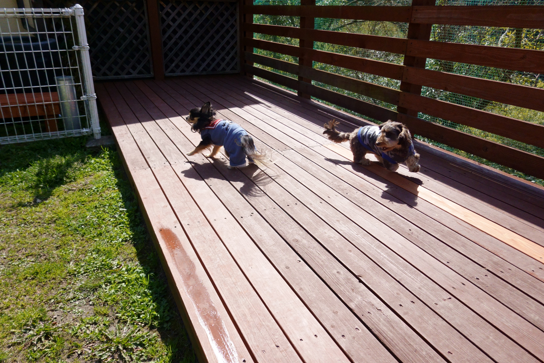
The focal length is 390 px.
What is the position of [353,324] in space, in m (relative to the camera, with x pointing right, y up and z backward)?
(0.37, -0.64, -1.73)

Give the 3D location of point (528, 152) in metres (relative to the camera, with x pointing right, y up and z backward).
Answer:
(2.40, 0.27, -3.63)

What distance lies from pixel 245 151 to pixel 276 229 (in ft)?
3.35

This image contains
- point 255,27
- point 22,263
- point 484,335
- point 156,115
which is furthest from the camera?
point 255,27

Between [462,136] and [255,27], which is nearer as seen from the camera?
[462,136]

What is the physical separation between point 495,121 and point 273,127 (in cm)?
227

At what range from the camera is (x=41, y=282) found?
7.67ft

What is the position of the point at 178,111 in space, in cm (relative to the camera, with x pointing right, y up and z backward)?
(-124, 93, -515)

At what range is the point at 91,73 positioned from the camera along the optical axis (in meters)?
4.25

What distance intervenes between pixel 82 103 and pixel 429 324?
15.8 feet

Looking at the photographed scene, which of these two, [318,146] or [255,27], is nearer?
[318,146]

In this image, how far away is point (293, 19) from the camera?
28.3 ft

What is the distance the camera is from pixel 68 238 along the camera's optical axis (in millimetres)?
2762

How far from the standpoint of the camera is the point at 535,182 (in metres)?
3.74

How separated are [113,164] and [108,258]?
1.66 m

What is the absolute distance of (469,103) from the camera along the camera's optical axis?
14.7 ft

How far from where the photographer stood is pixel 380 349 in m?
1.61

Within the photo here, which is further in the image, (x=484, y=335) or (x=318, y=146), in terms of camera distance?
(x=318, y=146)

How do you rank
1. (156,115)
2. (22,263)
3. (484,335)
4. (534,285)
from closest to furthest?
(484,335) < (534,285) < (22,263) < (156,115)

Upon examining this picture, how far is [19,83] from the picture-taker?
4.97 meters

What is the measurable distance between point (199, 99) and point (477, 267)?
4626 mm

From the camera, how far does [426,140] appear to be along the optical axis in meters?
4.43

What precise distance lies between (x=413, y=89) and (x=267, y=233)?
269cm
